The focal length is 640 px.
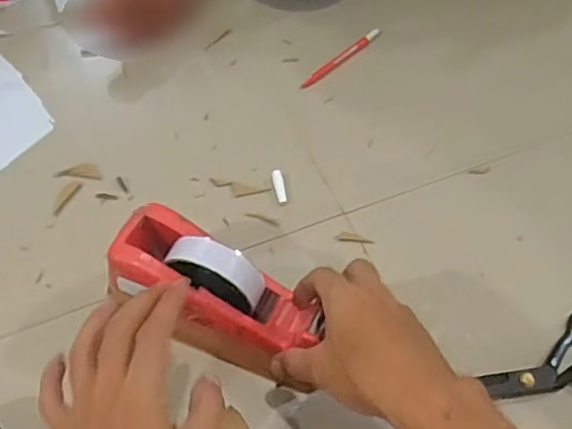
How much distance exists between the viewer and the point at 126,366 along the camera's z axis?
0.377 m

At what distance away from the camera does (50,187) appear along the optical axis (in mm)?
652

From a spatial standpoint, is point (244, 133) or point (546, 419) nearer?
point (546, 419)

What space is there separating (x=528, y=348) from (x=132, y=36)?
0.575 metres

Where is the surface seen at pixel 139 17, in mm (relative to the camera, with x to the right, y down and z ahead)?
(-186, -252, 809)

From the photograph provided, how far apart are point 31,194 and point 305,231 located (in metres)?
0.283

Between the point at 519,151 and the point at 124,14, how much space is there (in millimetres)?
509

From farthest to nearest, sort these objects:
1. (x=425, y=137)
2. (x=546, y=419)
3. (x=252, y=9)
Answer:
(x=252, y=9) → (x=425, y=137) → (x=546, y=419)

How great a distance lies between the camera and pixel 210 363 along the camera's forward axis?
555mm

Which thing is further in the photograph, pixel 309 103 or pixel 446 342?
pixel 309 103

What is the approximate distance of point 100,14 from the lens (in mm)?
808

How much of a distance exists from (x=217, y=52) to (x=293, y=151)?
0.590 feet

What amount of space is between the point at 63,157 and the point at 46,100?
0.090m

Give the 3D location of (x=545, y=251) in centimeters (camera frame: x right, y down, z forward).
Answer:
(25.6, 3.6, 63.2)

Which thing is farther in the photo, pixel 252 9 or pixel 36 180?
pixel 252 9

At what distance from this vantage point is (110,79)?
0.750m

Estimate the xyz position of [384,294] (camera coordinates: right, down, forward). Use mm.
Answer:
(69, 56, 448)

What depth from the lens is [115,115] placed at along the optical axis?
71.6 cm

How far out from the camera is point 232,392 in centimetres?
54.0

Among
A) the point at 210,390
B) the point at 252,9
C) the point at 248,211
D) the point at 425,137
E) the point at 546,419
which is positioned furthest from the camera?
the point at 252,9

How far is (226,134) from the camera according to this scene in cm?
70.1

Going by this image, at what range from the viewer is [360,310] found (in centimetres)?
42.3

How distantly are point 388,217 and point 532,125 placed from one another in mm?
226
